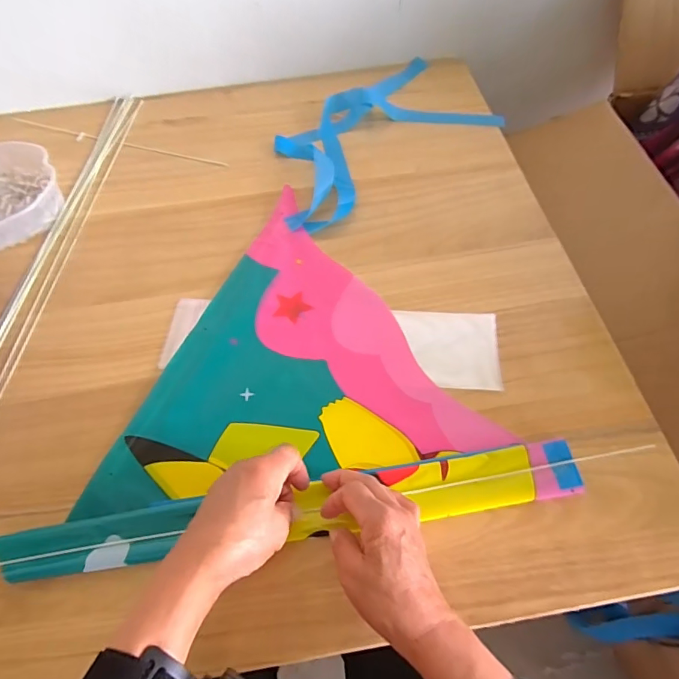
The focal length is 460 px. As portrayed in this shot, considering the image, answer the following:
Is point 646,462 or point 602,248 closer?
point 646,462

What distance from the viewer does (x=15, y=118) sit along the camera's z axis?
27.67 inches

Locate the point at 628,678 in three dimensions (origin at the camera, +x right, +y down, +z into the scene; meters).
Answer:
(0.459, 0.539, 0.725)

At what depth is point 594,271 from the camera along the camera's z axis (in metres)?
0.631

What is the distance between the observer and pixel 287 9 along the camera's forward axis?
698 millimetres

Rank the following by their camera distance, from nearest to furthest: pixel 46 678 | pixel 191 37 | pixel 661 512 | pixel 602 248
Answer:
pixel 46 678
pixel 661 512
pixel 602 248
pixel 191 37

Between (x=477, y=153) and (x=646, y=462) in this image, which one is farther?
(x=477, y=153)

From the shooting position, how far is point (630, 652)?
0.721 metres

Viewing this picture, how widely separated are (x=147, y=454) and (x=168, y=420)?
0.037m

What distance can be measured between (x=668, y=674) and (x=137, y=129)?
3.645ft

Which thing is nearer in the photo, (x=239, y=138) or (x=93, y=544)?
(x=93, y=544)

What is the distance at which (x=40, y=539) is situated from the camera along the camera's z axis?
15.35 inches

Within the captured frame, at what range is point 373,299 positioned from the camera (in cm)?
51.3

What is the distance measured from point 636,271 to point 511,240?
182mm

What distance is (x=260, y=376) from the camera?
47.0 cm

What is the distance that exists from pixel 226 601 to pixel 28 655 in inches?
6.23

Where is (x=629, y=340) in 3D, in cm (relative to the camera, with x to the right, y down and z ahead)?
(37.0, 0.1, 58.4)

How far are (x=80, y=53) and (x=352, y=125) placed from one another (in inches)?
16.55

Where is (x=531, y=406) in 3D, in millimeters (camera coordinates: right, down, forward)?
(189, 67, 451)

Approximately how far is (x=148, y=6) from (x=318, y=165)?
37.3cm

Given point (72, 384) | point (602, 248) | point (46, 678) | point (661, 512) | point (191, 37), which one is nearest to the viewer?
point (46, 678)

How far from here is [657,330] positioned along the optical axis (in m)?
0.562

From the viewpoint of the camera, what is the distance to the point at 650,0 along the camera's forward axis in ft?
2.278
